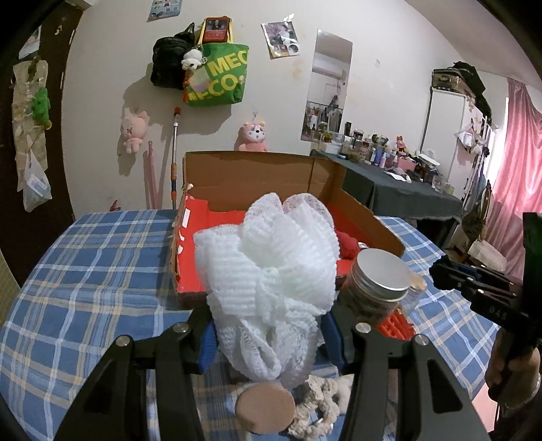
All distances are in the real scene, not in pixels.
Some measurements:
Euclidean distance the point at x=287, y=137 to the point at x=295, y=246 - 1.36 m.
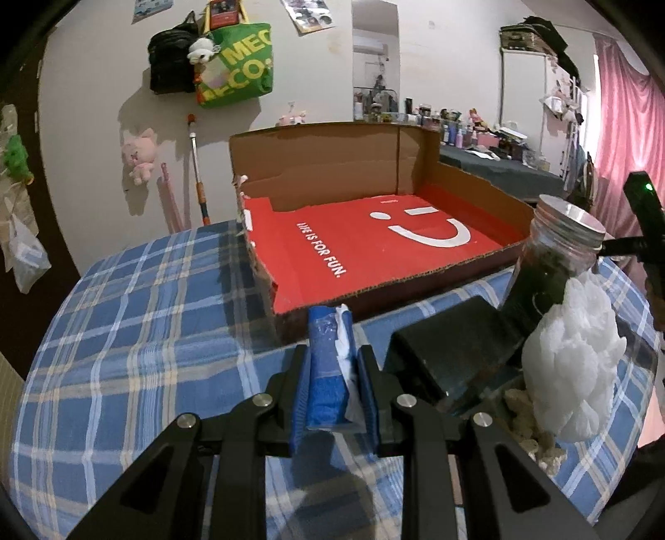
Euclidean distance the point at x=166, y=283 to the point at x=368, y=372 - 0.27 m.
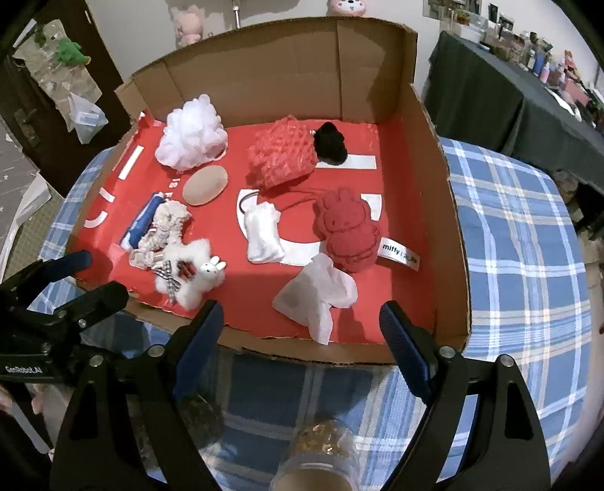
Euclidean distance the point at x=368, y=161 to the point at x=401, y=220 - 0.08 m.
